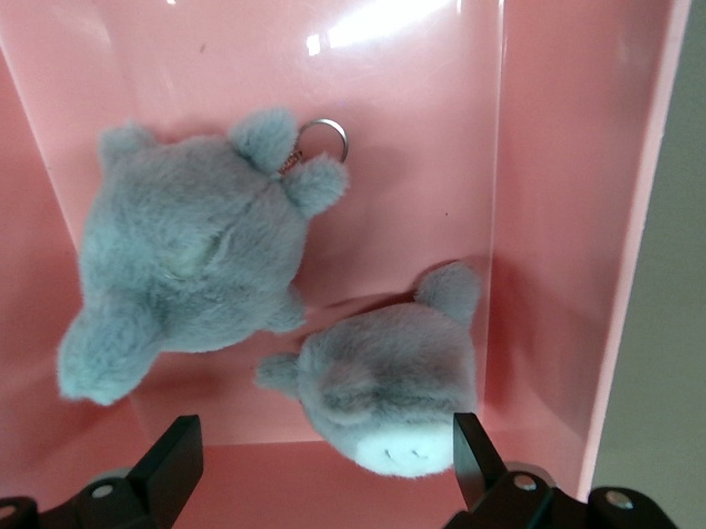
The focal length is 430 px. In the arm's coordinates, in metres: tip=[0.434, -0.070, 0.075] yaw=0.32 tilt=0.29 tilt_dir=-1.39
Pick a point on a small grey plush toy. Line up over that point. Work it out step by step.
Small grey plush toy: pixel (381, 380)
Spot straight below the gripper: (328, 410)
Error right in the image ≈ 0.021 m
Error up in the image ≈ 0.009 m
Image right, in the arm's axes = (cos(yaw), sin(yaw)) = (cos(0.32), sin(0.32)) = (0.949, 0.315)
Image up, in the arm's axes = (-sin(yaw), cos(yaw)) = (-0.315, 0.949)
Move = error right · image right + error up · image up = 0.021 · (0.949, 0.315) + 0.009 · (-0.315, 0.949) = (0.017, 0.015) m
Goal = tip + move = (0.434, -0.070) + (0.017, 0.015) = (0.451, -0.055) m
Length of the move = √(0.017² + 0.015²) = 0.023 m
Lined up before moving (within 0.02 m)? 0.023 ≥ 0.02, so no
